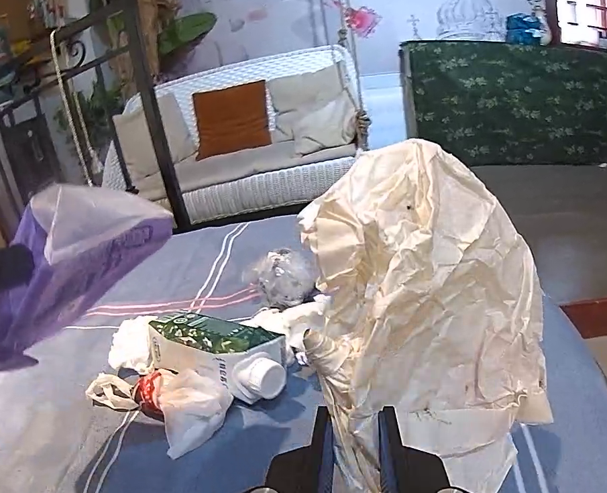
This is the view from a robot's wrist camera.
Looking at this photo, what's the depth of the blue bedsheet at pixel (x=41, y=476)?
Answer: 25.9 centimeters.
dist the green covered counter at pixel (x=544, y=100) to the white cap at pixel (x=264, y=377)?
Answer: 231.6 centimeters.
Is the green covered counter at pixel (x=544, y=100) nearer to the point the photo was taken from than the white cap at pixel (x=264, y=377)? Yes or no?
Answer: No.
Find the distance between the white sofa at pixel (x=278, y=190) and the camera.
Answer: 147.1 centimeters.
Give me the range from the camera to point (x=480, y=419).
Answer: 12.8 centimeters.
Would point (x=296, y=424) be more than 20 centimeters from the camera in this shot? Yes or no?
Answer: Yes.
